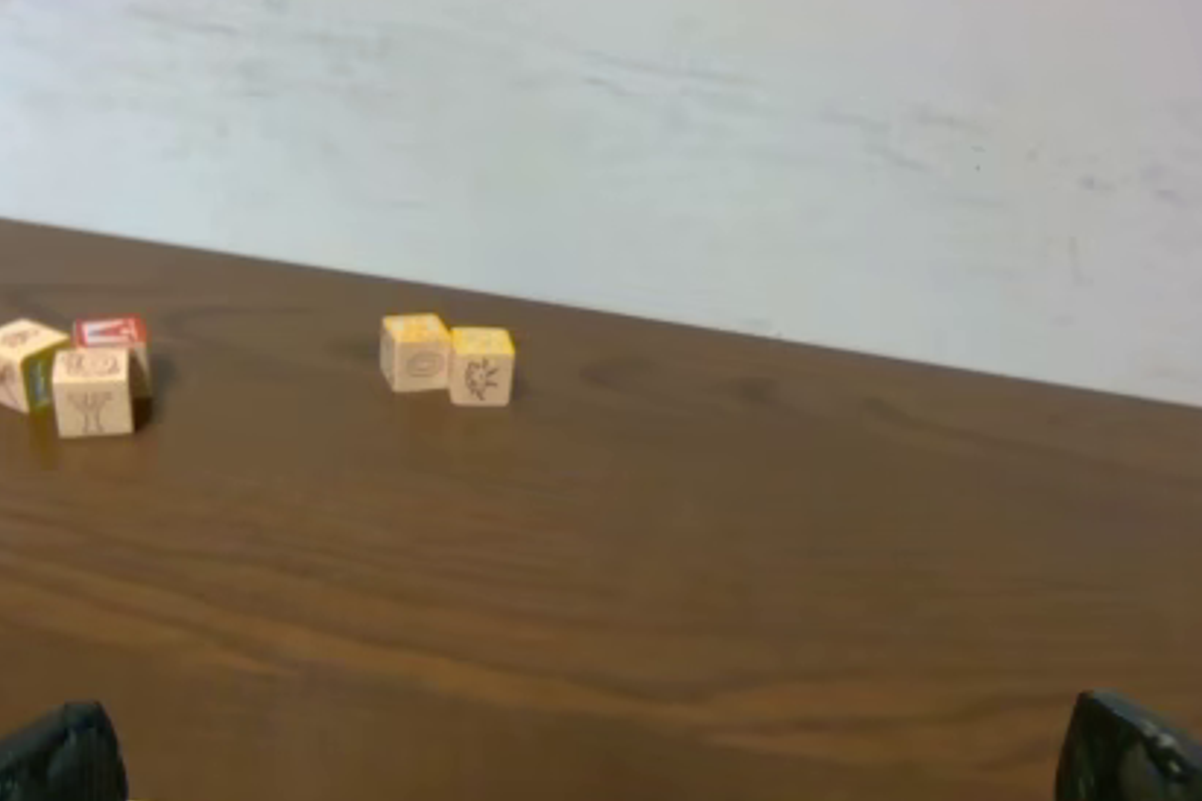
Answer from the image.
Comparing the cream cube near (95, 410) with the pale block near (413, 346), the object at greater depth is the pale block.
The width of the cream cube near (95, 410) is 3.0 cm.
